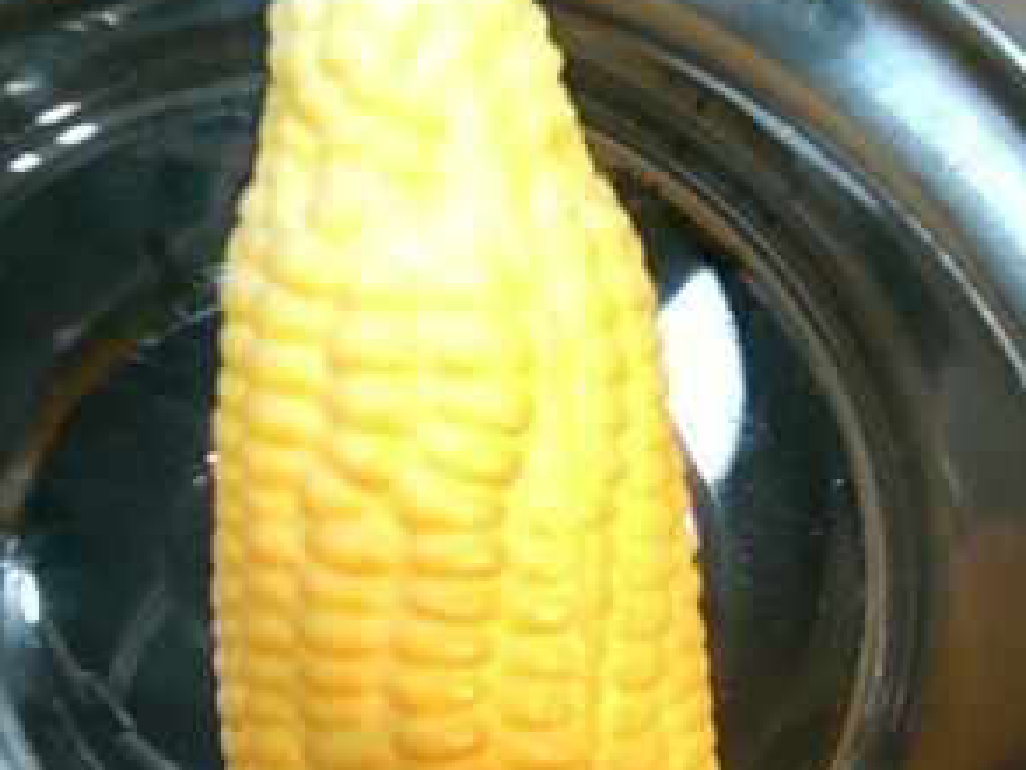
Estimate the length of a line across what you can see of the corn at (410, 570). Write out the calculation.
Actual span ≈ 4.2 cm
Opposite edges: (210, 589), (695, 545)
Apparent span = √((695 − 210)² + (589 − 545)²) = 487 px
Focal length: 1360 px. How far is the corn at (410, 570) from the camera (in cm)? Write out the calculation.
Depth = focal length × actual span / apparent span = 1360 × 4.2 / 487 = 11.7 cm
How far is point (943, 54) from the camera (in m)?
0.141
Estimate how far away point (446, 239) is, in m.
0.105
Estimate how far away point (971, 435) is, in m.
0.192
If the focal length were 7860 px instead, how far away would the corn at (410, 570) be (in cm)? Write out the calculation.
Depth = focal length × actual span / apparent span = 7860 × 4.2 / 487 = 67.8 cm
